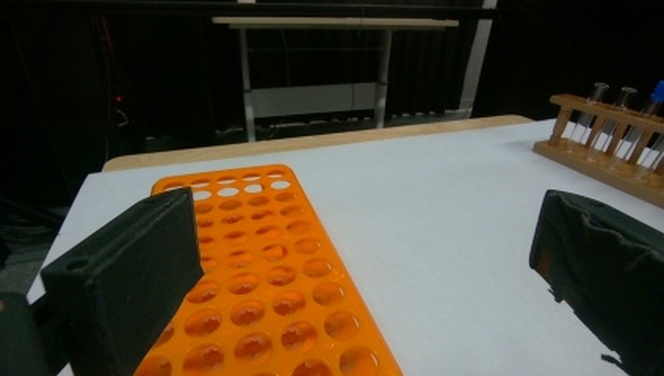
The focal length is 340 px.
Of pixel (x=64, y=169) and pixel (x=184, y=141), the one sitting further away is pixel (x=184, y=141).
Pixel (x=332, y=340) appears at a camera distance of 165 mm.
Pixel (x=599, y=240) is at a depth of 67 mm.
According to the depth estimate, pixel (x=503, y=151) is 518 mm from the camera.
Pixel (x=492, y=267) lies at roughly 288 mm from the camera.
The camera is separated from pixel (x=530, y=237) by 326 mm.
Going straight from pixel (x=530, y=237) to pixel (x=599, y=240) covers 296 mm.
